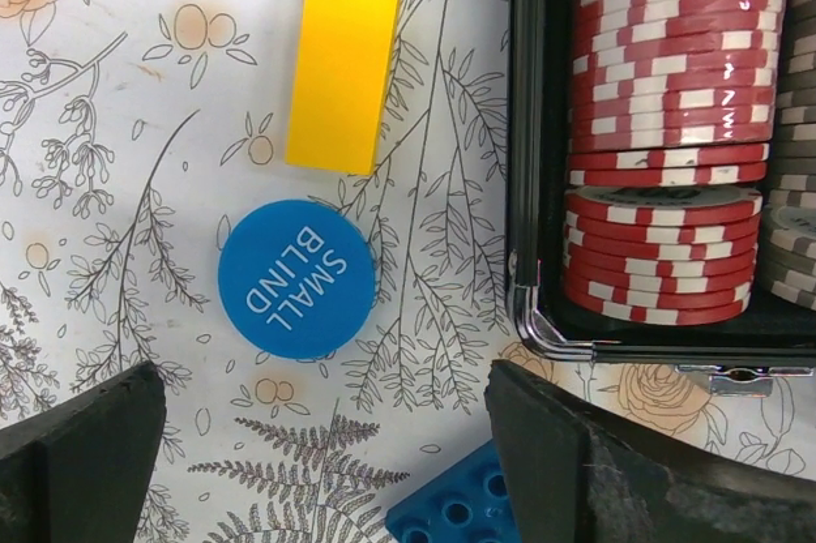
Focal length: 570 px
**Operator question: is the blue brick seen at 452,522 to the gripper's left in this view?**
No

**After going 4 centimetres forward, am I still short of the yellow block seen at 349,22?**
Yes

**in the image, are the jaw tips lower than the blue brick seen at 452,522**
No

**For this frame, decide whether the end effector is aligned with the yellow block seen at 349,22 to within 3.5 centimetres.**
No

